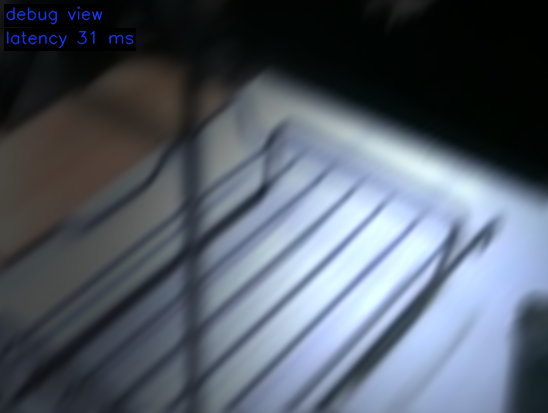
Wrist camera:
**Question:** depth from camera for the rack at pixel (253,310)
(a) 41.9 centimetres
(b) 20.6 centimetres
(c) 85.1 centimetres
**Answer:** (a) 41.9 centimetres

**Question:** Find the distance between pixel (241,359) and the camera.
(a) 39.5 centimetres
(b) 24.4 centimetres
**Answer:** (a) 39.5 centimetres

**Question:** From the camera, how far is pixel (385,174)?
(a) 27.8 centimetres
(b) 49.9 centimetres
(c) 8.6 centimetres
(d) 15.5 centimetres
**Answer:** (b) 49.9 centimetres

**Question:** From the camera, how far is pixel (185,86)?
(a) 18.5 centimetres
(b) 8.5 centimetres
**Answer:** (a) 18.5 centimetres

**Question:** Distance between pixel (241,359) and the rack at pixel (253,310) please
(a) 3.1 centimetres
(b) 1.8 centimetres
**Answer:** (a) 3.1 centimetres

